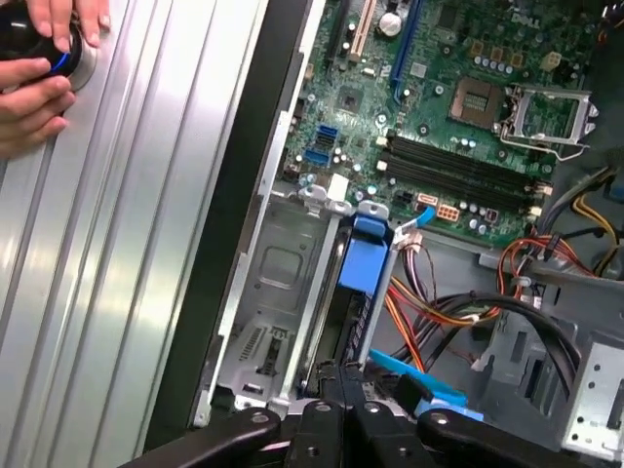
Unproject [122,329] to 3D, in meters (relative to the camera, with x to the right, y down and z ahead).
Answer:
(-0.181, 0.086, 0.366)

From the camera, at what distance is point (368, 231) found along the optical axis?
206mm

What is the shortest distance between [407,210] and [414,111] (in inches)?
3.51

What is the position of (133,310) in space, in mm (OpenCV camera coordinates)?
(-171, 68, 366)

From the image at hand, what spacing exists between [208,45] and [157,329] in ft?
0.898

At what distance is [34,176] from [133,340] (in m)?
0.181

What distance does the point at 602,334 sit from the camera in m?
0.244

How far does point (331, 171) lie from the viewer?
347mm

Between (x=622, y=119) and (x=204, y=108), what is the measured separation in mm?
349

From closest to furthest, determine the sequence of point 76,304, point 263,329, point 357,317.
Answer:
point 357,317 < point 263,329 < point 76,304

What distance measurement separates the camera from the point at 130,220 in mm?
364

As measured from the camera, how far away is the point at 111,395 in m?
0.368

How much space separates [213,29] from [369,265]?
0.289 meters

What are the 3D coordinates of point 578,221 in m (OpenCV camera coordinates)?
(0.252, -0.016, 0.360)

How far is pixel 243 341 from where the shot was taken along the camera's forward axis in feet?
0.965

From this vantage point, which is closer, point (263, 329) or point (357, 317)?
point (357, 317)

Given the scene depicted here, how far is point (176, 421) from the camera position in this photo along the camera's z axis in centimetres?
19.6

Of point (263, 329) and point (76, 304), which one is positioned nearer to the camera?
point (263, 329)

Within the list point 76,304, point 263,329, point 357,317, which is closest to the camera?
point 357,317

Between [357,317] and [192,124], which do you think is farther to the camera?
[192,124]

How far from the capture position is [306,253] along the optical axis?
1.194ft

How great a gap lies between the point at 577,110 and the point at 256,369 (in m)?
0.336

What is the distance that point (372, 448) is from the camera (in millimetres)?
91
